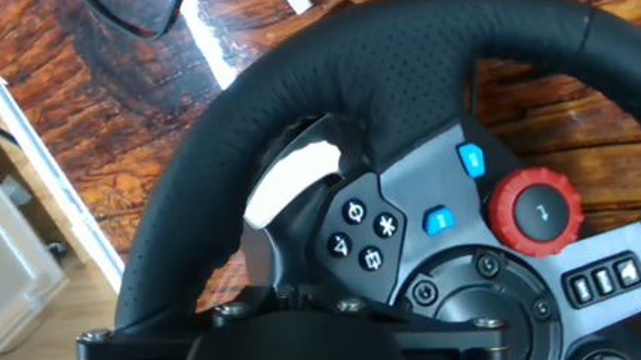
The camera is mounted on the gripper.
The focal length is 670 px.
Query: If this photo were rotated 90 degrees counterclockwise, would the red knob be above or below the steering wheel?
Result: above
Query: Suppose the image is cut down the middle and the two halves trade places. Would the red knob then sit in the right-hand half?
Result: no
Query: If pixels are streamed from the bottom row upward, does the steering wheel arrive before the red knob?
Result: no
